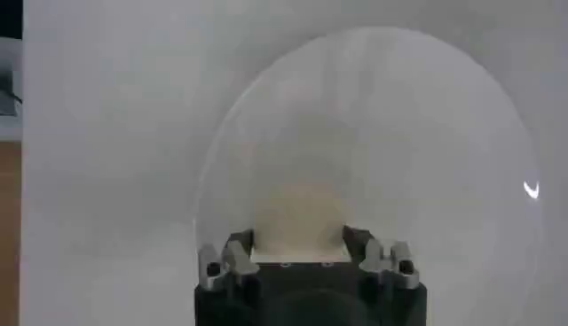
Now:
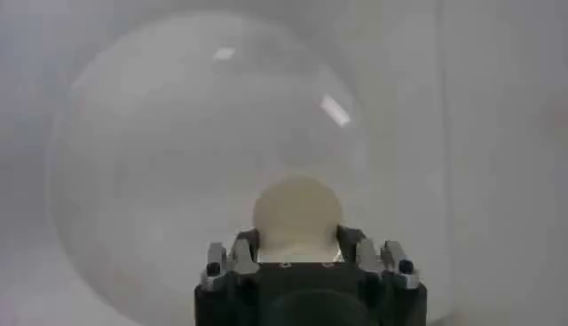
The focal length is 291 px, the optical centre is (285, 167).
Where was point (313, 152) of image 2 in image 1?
[471, 199]
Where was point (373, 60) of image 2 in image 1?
[554, 91]
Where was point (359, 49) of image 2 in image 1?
[539, 76]
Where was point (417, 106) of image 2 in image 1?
out of view
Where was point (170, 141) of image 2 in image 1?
[319, 171]
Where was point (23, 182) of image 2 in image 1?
[169, 203]
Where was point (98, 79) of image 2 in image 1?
[260, 96]
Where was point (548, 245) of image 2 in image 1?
out of view
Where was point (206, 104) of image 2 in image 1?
[362, 132]
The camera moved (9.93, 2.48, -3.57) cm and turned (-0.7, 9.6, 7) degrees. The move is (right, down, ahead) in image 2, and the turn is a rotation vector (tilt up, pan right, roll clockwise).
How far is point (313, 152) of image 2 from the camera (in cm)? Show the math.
In image 1: (471, 199)
Lens distortion: small
Without the rotation = (471, 199) rotated by (0.7, -9.6, -7) degrees = (410, 175)
Shift in x = 410 − 313 = 97 px
Pixels from centre = 410 − 285 = 125 px
Depth = (focal length × move right − pixels from centre × move ahead) / shift = (291 × 9.93 − 125 × (-3.57)) / 97 = (2889.63 − (-446.25)) / 97 = 3335.88 / 97 = 34.4 cm
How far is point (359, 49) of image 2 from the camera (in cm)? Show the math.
In image 1: (539, 76)
Lens distortion: small
Without the rotation = (539, 76) rotated by (0.7, -9.6, -7) degrees = (453, 58)
Shift in x = 453 − 359 = 94 px
Pixels from centre = 453 − 285 = 168 px
Depth = (focal length × move right − pixels from centre × move ahead) / shift = (291 × 9.93 − 168 × (-3.57)) / 94 = (2889.63 − (-599.76)) / 94 = 3489.39 / 94 = 37.1 cm
